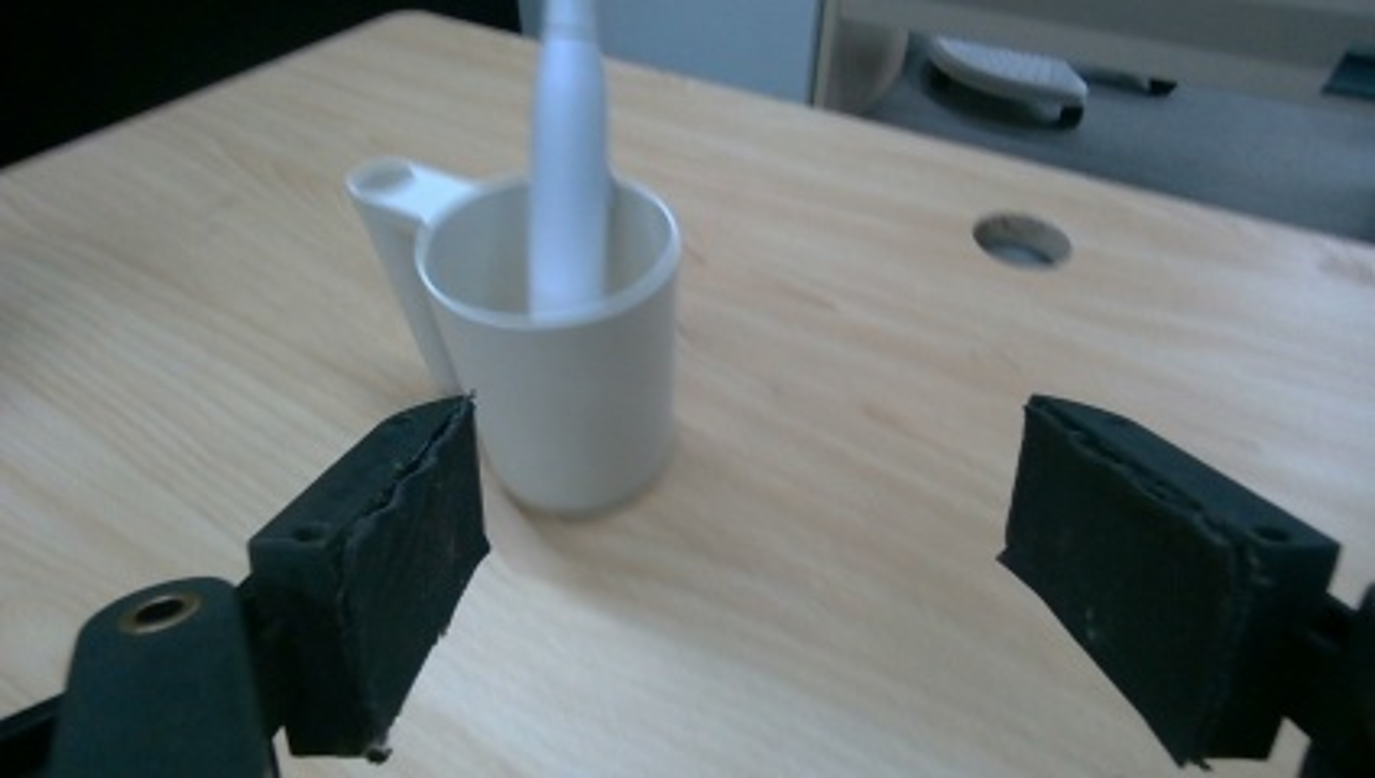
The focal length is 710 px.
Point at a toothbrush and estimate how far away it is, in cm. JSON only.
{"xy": [569, 170], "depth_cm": 20.6}
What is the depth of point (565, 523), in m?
0.25
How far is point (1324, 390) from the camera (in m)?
0.30
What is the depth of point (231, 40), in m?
1.18
